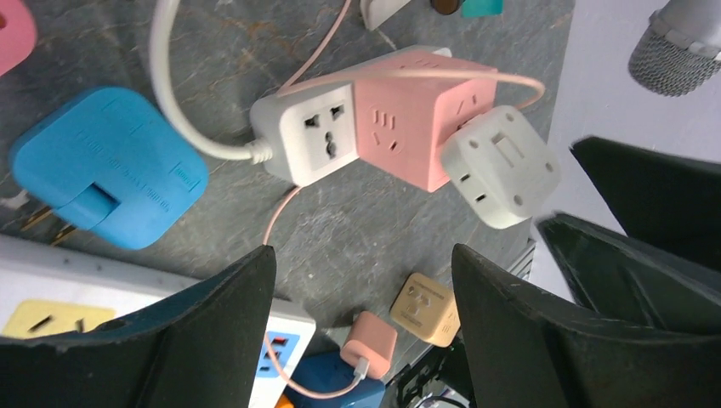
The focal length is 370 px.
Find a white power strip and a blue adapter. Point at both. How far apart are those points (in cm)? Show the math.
White power strip: pixel (51, 274), depth ≈ 14.3 cm
Blue adapter: pixel (104, 161), depth ≈ 15.4 cm
Gap across the image ≈ 4.7 cm
Depth gap = 15.4 - 14.3 = 1.1 cm
Distance = √(gap across the image² + depth gap²) = √(4.7² + 1.1²) = 4.8 cm
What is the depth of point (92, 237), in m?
0.173
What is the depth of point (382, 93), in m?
0.202
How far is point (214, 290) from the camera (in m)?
0.095
